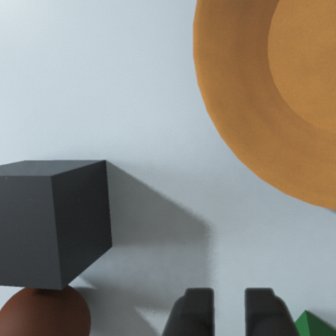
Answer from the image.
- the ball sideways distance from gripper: Left by 9.4 cm.
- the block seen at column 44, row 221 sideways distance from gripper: Left by 8.2 cm.
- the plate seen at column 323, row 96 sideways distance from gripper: Right by 4.7 cm.
